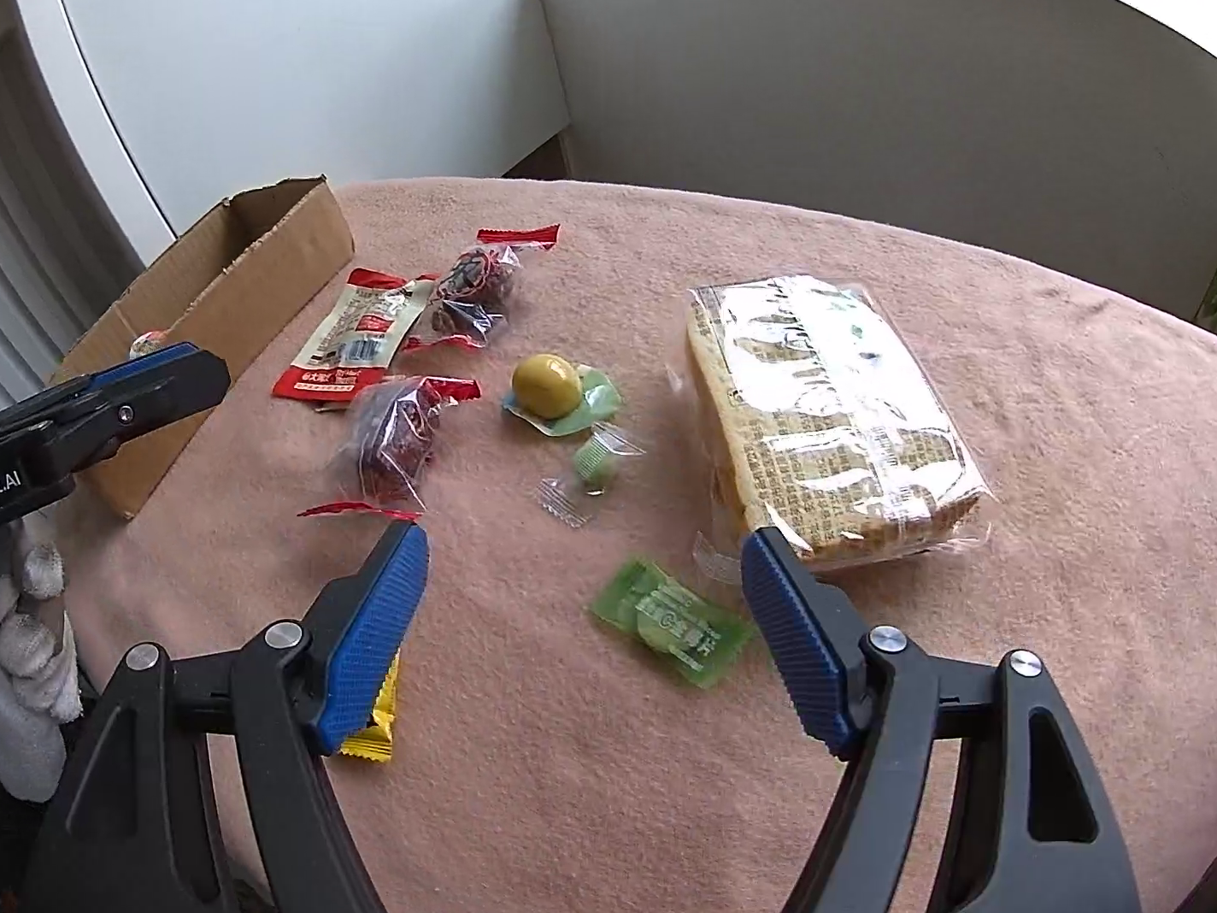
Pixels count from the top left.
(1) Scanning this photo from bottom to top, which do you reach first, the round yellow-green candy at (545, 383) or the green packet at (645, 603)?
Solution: the green packet
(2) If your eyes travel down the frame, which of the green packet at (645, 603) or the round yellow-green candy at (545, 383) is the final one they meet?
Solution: the green packet
